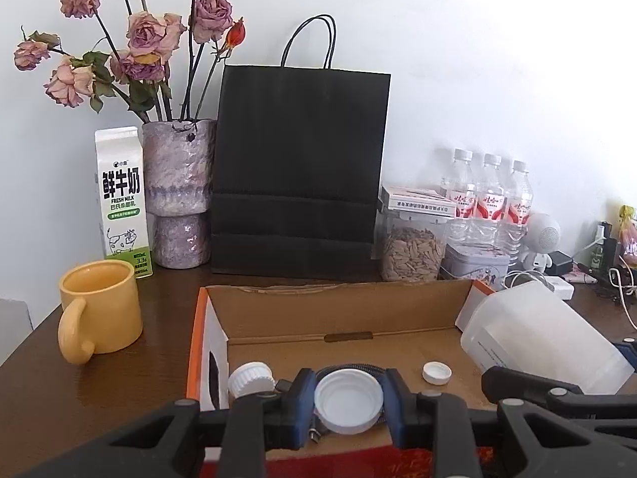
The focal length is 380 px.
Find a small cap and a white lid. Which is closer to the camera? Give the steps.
Small cap: at (436, 373), depth ≈ 37.4 cm
White lid: at (350, 408), depth ≈ 13.3 cm
Compare the depths: 13.3 < 37.4
Answer: white lid
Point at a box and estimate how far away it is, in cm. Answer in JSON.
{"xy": [342, 312], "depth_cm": 42.0}
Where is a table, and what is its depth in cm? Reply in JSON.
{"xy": [51, 403], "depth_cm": 26.1}
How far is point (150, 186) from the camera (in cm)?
50.1
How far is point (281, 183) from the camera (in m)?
0.538
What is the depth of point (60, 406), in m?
0.262
